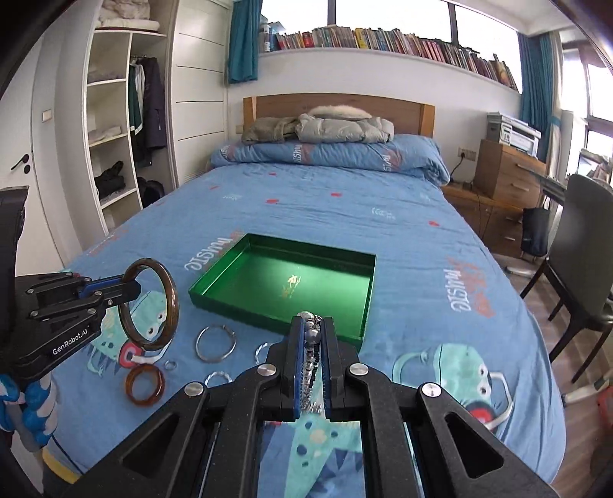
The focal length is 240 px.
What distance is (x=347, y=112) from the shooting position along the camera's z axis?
1.33m

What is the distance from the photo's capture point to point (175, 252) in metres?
0.53

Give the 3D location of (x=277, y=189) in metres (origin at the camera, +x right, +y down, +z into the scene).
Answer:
(-0.146, -0.300, 0.948)

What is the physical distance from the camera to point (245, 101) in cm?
164.8

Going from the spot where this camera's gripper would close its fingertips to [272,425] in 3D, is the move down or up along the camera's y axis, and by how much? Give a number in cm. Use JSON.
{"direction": "down", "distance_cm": 16.3}

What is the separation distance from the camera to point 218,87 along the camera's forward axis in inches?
60.78

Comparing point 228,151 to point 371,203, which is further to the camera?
point 228,151

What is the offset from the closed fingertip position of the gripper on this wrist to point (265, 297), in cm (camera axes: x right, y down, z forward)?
(-8.4, 2.7, 28.4)

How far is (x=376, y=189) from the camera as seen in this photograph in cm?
101.5

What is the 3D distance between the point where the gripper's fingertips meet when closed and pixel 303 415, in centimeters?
19.5

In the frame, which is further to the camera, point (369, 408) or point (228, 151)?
point (228, 151)

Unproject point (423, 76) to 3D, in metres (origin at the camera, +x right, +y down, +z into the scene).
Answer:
(0.878, -1.455, 1.273)

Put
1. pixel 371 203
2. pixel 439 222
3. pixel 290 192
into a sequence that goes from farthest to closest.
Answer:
pixel 290 192 → pixel 371 203 → pixel 439 222

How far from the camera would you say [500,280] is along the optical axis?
18.47 inches

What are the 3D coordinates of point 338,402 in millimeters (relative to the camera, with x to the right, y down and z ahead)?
(8, 44, 64)

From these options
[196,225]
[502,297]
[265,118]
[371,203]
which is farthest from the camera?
[265,118]

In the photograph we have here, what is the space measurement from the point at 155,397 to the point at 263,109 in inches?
81.61

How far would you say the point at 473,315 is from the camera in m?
0.37

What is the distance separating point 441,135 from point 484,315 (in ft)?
5.74

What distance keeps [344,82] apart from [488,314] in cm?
188.1

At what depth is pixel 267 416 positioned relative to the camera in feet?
0.20

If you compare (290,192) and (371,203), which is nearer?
(371,203)

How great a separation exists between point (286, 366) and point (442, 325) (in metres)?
0.37

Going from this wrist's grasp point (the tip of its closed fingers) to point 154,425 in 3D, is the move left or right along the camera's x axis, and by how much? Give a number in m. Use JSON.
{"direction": "left", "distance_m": 0.045}

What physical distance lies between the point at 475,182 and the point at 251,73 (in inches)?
82.45

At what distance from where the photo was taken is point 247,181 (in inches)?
41.68

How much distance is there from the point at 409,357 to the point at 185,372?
13.12 inches
